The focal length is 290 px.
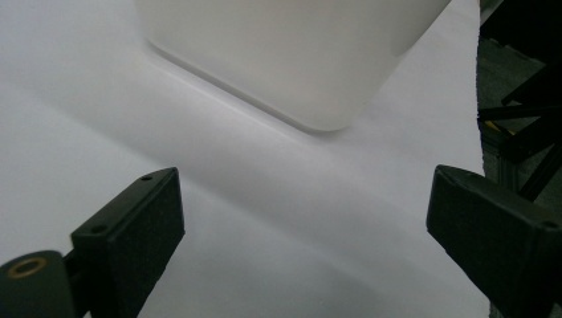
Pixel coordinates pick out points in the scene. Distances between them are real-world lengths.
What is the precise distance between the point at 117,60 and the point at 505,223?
0.18m

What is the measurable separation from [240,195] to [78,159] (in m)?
0.07

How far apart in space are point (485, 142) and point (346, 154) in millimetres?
1486

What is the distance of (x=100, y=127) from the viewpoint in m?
0.13

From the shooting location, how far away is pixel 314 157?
154 mm

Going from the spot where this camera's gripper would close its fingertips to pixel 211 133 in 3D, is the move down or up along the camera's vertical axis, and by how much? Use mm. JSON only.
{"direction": "up", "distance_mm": 19}

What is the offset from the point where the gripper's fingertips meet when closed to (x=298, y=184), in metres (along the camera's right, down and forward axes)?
(0.000, 0.006, 0.030)

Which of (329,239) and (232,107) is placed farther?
(232,107)

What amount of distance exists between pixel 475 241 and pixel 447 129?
0.475 feet

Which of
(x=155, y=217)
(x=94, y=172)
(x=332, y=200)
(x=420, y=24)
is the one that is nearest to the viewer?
(x=155, y=217)

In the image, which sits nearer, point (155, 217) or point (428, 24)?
point (155, 217)

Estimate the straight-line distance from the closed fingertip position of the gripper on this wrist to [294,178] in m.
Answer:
0.03

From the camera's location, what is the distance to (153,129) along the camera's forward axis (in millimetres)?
138

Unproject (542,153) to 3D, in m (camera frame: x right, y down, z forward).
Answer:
(1.223, -0.026, 1.334)

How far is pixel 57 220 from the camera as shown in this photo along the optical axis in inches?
4.22

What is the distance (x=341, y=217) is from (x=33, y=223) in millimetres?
125

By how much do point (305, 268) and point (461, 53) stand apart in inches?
9.94

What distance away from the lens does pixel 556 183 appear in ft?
4.36

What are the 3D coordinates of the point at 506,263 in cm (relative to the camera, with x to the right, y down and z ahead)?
(5.1, 2.3, 6.4)

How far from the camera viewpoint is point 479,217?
72 millimetres

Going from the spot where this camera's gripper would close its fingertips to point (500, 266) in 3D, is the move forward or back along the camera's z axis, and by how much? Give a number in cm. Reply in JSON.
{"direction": "back", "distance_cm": 4.6}

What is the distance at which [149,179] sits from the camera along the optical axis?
82 millimetres

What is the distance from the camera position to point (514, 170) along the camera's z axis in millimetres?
1274

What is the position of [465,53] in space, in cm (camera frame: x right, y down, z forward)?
(17.0, -9.7, 26.3)

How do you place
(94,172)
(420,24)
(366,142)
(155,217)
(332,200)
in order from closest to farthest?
1. (155,217)
2. (420,24)
3. (94,172)
4. (332,200)
5. (366,142)

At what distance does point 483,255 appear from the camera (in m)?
0.07
